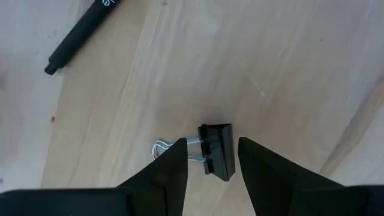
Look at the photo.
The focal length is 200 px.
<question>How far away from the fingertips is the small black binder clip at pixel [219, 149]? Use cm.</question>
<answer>1.1 centimeters</answer>
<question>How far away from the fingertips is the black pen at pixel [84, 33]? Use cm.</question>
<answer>10.7 centimeters</answer>
